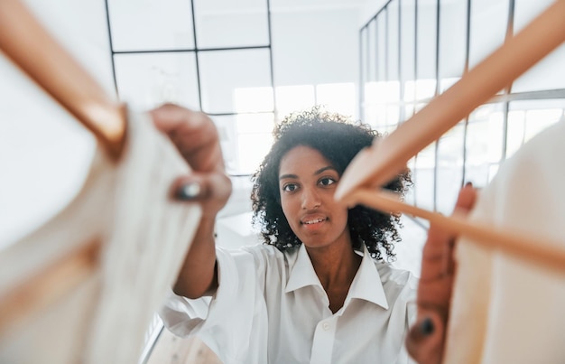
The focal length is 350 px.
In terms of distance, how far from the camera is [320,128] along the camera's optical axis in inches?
26.8

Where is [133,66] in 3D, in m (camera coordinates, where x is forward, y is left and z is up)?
(2.08, 0.88, 0.68)

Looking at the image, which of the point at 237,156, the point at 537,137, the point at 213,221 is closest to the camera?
the point at 537,137

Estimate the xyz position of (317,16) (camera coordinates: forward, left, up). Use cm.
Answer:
(363, -36, 170)

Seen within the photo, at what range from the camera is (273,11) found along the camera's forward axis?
140 inches

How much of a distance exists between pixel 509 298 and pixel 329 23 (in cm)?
386

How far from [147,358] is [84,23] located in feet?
4.35

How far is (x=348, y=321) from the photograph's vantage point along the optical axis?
607 millimetres

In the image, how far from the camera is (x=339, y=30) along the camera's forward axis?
3.64m

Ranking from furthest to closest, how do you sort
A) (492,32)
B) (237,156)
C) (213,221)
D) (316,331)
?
(237,156) → (492,32) → (316,331) → (213,221)

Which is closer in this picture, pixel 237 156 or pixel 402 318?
pixel 402 318

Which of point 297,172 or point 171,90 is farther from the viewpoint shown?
point 171,90

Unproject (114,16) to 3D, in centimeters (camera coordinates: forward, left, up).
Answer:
(198, 95, 93)

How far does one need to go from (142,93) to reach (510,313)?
2.16m

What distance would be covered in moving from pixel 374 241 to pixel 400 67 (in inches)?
69.7

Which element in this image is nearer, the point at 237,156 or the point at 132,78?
the point at 132,78

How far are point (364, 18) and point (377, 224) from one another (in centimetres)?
316

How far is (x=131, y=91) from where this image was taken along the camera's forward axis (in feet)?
6.36

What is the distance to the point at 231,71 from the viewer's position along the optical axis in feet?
11.4

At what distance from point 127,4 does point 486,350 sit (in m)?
2.58

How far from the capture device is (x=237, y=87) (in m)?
3.54

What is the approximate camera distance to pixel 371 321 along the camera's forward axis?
598mm

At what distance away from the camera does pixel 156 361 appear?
1.30 meters
